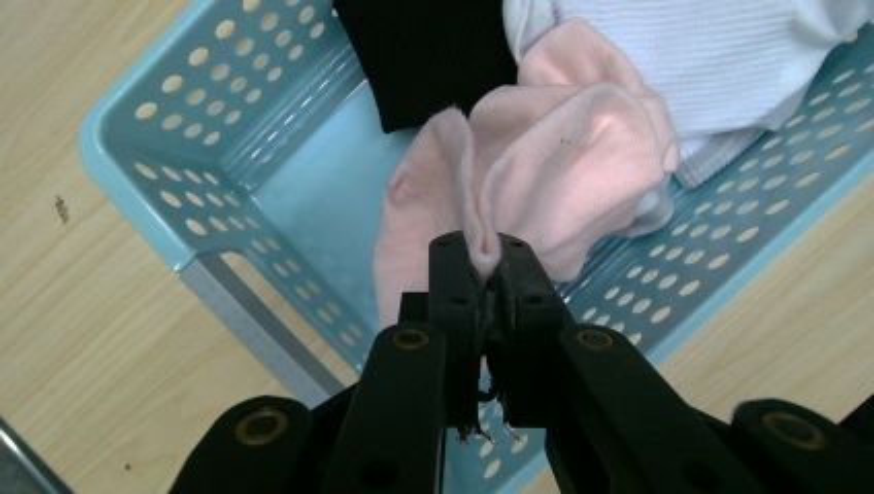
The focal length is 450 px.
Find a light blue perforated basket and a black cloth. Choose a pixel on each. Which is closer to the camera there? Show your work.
Light blue perforated basket: pixel (258, 186), depth ≈ 24.4 cm
Black cloth: pixel (431, 56), depth ≈ 21.1 cm
Compare the depths: 21.1 < 24.4
Answer: black cloth
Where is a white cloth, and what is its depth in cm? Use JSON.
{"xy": [710, 62], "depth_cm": 20.3}
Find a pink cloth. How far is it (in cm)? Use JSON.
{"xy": [555, 175], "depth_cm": 14.3}
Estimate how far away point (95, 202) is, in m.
0.25
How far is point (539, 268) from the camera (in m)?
0.10
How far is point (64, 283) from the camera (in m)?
0.25
